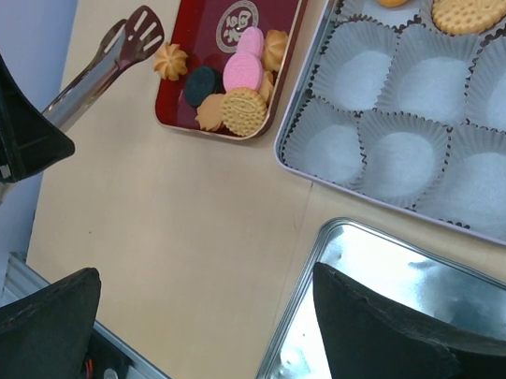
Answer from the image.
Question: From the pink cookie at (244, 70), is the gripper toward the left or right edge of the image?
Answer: Left.

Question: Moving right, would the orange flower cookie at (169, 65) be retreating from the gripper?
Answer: No.

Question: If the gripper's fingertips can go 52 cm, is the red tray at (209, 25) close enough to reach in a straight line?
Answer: Yes.

